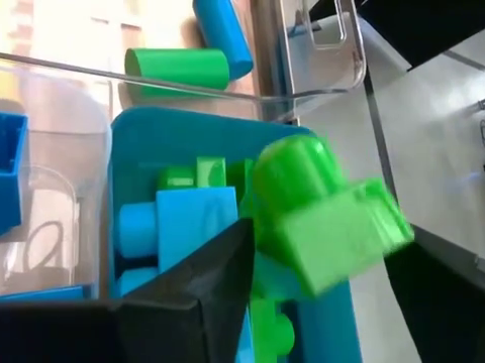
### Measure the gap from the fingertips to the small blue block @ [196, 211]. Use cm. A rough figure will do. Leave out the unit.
7

